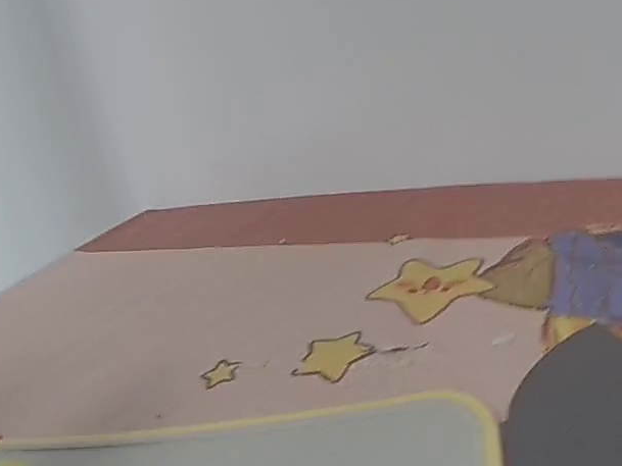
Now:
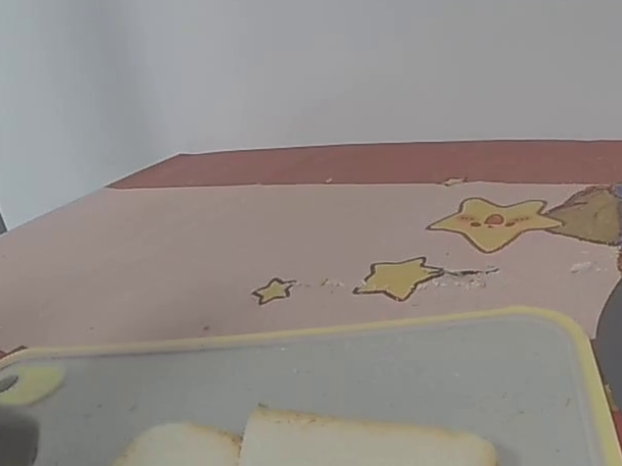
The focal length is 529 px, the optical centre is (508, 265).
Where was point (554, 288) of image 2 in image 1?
[476, 364]
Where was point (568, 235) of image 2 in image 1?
[498, 300]
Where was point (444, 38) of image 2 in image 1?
[386, 89]
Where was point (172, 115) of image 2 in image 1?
[136, 172]
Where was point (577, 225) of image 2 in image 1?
[509, 288]
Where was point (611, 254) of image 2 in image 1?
[536, 321]
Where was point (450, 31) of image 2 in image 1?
[392, 81]
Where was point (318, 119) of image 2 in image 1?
[274, 173]
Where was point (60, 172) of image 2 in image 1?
[35, 229]
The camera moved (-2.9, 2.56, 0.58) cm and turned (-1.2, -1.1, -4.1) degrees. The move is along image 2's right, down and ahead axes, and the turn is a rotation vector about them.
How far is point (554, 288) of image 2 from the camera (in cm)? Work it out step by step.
Same point in image 1: (476, 364)
Lens distortion: small
With the camera's turn undone = (476, 364) rotated by (1.2, 1.1, 4.1) degrees = (480, 350)
Disparity in x = 480 − 554 = -74 px
Pixels from centre = 480 − 508 = -28 px
Depth = (focal length × move right − pixels from centre × move ahead) / disparity = (529 × (-2.9) − (-28) × 0.58) / (-74) = (-1534.1 − (-16.24)) / (-74) = -1517.86 / (-74) = 20.5 cm
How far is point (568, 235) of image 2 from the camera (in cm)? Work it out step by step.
Same point in image 1: (498, 300)
Lens distortion: small
With the camera's turn undone = (498, 300) rotated by (1.2, 1.1, 4.1) degrees = (506, 288)
Disparity in x = 506 − 568 = -62 px
Pixels from centre = 506 − 508 = -2 px
Depth = (focal length × move right − pixels from centre × move ahead) / disparity = (529 × (-2.9) − (-2) × 0.58) / (-62) = (-1534.1 − (-1.16)) / (-62) = -1532.94 / (-62) = 24.7 cm
